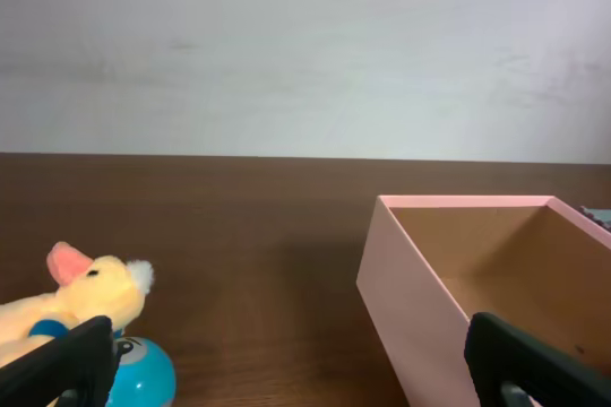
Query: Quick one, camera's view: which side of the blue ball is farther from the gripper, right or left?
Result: left
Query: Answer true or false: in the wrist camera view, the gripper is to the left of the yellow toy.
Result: false
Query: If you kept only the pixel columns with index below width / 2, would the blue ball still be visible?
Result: yes
